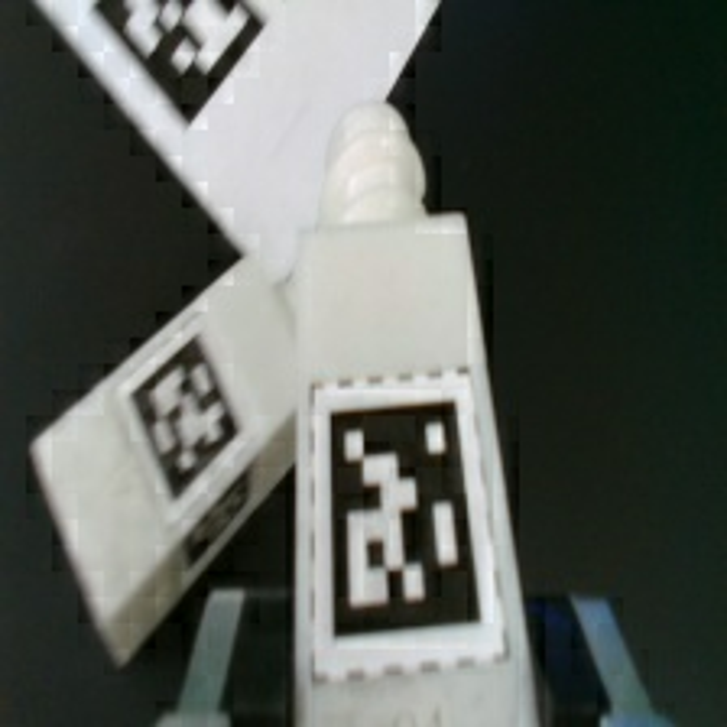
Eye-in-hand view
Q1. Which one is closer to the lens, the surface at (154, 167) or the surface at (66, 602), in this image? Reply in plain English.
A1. When the surface at (154, 167) and the surface at (66, 602) are compared by distance to the camera, the closer is the surface at (66, 602).

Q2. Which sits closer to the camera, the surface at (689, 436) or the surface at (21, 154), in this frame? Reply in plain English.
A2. Of the surface at (689, 436) and the surface at (21, 154), the lower depth value goes to the surface at (21, 154).

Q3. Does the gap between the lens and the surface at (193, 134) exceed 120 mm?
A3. yes

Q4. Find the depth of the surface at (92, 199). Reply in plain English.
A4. In camera coordinates, the surface at (92, 199) has a depth of 179 mm.

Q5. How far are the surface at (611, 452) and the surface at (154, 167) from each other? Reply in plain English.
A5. The 3D distance between the surface at (611, 452) and the surface at (154, 167) comes to 183 mm.

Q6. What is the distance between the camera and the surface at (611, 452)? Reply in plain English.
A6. The surface at (611, 452) lies at roughly 200 mm from the camera.

